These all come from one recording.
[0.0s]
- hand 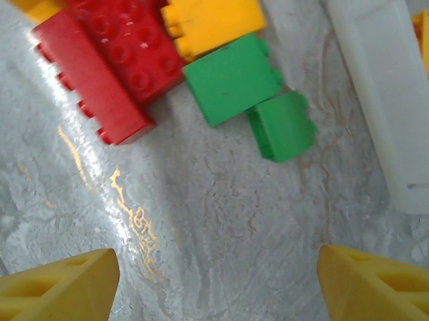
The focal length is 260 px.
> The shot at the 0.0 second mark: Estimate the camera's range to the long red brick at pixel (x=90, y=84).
0.121 metres.
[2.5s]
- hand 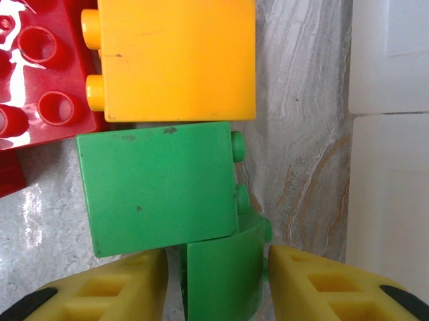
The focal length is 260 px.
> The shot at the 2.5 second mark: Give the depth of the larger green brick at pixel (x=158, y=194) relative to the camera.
It's 0.067 metres away.
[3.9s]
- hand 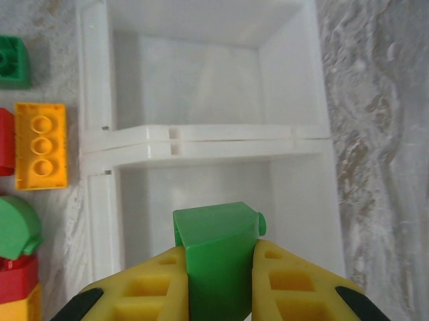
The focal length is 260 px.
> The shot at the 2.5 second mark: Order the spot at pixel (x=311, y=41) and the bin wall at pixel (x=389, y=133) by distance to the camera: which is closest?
Closer: the bin wall at pixel (x=389, y=133)
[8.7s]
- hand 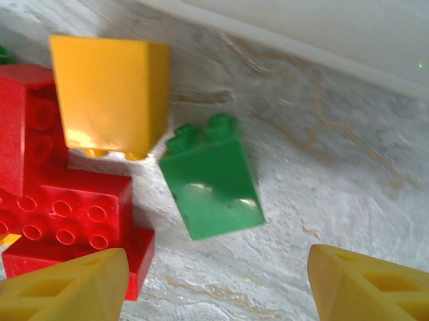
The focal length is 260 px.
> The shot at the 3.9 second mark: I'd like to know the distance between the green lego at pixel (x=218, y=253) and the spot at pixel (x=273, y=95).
My estimate is 0.204 metres.
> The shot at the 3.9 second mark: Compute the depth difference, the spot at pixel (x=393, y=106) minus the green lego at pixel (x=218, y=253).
It's 0.278 metres farther away.
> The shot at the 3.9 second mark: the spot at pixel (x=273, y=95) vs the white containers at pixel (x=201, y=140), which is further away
The spot at pixel (x=273, y=95) is further.
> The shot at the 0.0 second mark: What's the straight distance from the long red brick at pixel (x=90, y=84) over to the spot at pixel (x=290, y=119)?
Just about 0.098 metres.
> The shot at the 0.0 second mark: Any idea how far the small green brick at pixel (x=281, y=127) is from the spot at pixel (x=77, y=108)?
Approximately 0.116 metres.
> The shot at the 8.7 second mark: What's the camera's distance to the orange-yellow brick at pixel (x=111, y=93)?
It's roughly 0.087 metres from the lens.
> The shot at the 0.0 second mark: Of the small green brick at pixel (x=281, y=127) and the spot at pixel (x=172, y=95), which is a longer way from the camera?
The spot at pixel (x=172, y=95), it's more distant.
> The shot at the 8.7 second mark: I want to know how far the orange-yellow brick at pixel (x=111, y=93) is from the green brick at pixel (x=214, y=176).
About 0.046 metres.
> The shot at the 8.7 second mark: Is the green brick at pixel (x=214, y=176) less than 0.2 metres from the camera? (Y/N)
Y
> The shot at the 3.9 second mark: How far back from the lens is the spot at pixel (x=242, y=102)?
Around 0.264 metres.
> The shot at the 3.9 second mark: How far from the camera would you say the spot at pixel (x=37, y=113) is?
Depth: 0.193 metres.
